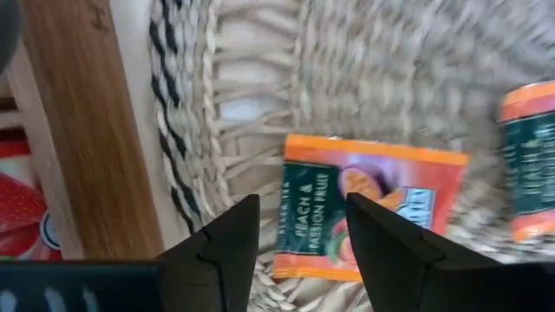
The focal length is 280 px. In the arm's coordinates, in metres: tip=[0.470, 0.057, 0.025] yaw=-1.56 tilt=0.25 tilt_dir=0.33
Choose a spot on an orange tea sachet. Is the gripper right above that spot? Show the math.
Orange tea sachet: pixel (317, 203)
Spot straight below the gripper: (305, 198)
Offset right in the image ≈ 0.006 m
Offset up in the image ≈ -0.002 m
Image right, in the arm's axes = (cos(yaw), sin(yaw)) = (cos(-1.56), sin(-1.56)) = (0.011, -1.000)
Image up, in the arm's axes = (-sin(yaw), cos(yaw)) = (1.000, 0.011)
Move = offset right × image right + offset up × image up = 0.006 × (0.011, -1.000) + (-0.002) × (1.000, 0.011) = (-0.002, -0.006) m
Target = tip + move = (0.470, 0.057) + (-0.002, -0.006) = (0.468, 0.051) m
Distance to move = √((-0.002)² + (-0.006)²) = 0.006 m
Lined up (within 0.02 m)? 0.006 < 0.02, so yes
